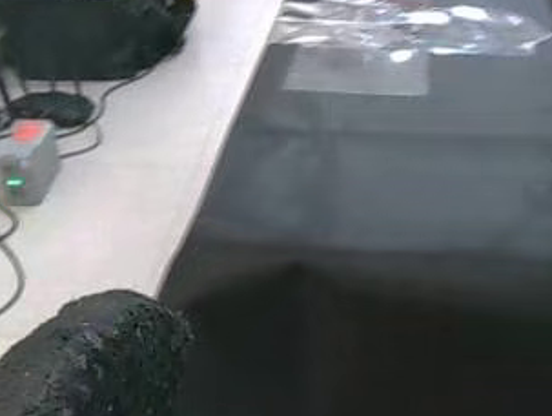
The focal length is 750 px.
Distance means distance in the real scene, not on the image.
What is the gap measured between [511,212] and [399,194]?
40 millimetres

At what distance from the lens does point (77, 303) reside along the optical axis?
9.6 centimetres

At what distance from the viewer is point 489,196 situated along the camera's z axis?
0.255m

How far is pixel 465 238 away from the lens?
0.238 meters

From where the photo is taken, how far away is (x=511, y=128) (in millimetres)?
292

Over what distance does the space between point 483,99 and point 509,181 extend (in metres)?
0.065

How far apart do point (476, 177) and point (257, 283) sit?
88 millimetres

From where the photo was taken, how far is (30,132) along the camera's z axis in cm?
148.8

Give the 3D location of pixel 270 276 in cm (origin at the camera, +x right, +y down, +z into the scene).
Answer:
(-0.2, 2.3, 24.7)

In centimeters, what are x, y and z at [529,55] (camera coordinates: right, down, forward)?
(12.0, -7.2, 34.5)

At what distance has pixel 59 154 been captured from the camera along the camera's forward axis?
5.241ft

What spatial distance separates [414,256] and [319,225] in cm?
3.5

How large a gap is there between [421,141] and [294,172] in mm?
52

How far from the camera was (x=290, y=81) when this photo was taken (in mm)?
343

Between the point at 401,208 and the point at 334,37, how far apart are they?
6.01 inches

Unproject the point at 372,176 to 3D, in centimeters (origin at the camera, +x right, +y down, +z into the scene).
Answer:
(3.6, -1.2, 27.3)

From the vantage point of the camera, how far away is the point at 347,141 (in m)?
0.294

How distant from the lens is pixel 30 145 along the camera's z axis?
1.448 m
